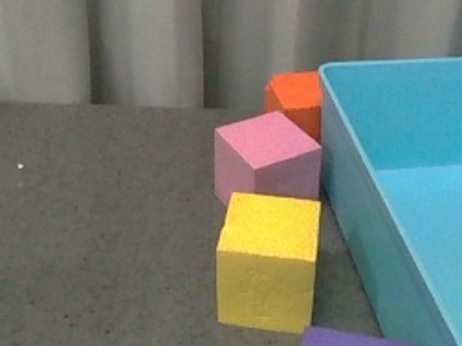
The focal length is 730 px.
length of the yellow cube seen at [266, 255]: 0.081 m
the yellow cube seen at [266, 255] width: 0.057 m
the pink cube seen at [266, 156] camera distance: 0.509 m
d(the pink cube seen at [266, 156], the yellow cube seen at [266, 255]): 0.106 m
